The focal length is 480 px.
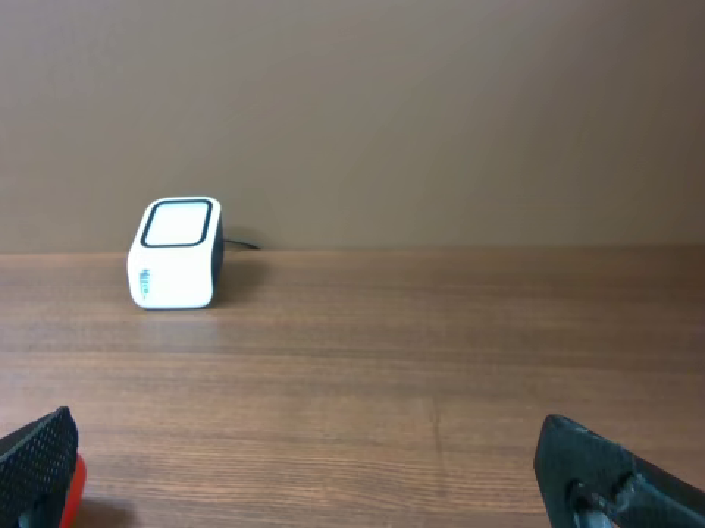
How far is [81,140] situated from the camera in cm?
56.4

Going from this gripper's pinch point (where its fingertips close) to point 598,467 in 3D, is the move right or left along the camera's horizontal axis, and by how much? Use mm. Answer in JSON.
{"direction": "right", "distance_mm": 49}

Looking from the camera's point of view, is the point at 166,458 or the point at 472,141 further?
the point at 472,141

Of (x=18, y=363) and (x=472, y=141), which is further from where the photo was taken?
(x=472, y=141)

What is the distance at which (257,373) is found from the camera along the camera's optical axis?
1.313 ft

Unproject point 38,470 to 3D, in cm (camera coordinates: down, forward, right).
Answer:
(3.6, 7.7, -5.4)

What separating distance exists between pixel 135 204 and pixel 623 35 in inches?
23.58

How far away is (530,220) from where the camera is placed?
62.3 centimetres

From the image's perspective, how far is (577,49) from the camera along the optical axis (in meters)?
0.533

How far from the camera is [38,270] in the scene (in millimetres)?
580

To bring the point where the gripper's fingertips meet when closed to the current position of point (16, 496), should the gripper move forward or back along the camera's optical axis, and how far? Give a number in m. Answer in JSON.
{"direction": "back", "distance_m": 0.023}

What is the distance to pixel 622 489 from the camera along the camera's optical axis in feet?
0.245

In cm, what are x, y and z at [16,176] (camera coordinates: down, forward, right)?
(-11.5, 58.4, -44.2)

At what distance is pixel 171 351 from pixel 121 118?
31.0cm

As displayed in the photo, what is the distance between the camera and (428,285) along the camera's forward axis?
544mm

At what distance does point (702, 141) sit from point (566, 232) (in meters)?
0.171

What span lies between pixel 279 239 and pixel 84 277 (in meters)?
0.249

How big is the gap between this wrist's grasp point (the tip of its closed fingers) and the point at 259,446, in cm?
25.8

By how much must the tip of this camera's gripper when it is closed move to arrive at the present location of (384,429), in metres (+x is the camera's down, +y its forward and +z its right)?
(0.084, 0.252, 0.031)

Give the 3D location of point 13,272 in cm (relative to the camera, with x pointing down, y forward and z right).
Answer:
(1.1, 57.6, -44.0)

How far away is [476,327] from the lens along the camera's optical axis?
468 millimetres

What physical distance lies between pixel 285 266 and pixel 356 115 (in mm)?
199

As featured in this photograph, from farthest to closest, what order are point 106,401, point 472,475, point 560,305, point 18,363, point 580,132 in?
point 580,132
point 560,305
point 18,363
point 106,401
point 472,475

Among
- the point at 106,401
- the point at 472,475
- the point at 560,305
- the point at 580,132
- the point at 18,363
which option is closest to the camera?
the point at 472,475

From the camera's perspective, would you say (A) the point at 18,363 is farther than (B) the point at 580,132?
No

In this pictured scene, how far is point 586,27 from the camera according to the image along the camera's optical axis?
0.523 m

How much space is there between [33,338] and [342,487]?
34.9cm
